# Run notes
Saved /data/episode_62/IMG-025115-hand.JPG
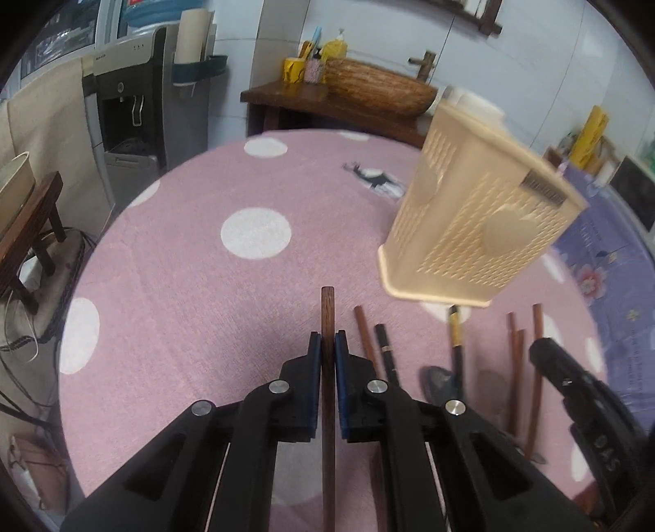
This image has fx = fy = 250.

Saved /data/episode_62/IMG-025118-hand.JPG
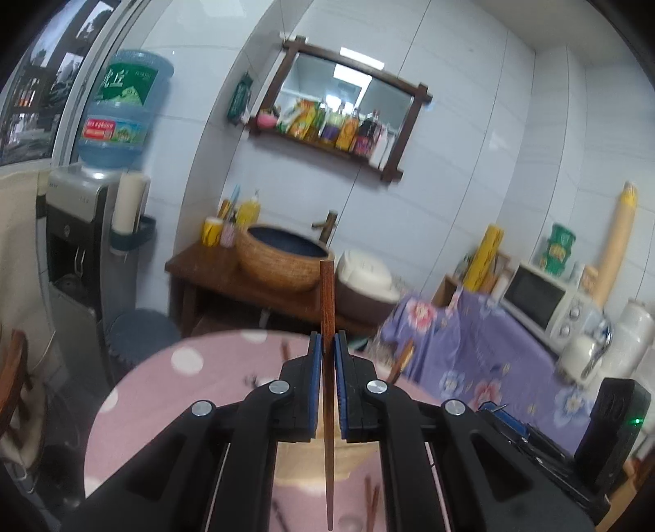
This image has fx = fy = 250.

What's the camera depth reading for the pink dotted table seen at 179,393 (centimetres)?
around 34.8 centimeters
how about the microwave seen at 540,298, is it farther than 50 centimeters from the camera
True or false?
true
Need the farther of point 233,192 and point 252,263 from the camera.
point 233,192
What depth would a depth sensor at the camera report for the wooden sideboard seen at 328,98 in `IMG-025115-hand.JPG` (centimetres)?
around 62.7 centimeters
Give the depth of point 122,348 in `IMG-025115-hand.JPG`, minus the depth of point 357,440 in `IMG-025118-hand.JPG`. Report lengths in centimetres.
6.6 centimeters
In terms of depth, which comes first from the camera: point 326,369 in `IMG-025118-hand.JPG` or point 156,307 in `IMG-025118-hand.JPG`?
point 326,369 in `IMG-025118-hand.JPG`
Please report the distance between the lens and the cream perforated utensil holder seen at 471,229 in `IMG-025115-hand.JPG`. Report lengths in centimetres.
around 14.9 centimeters
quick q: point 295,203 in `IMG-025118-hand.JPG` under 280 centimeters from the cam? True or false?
true
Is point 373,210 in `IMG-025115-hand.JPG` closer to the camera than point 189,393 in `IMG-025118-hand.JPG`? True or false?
true
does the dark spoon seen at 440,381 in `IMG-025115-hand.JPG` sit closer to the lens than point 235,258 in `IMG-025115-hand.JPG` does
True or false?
true
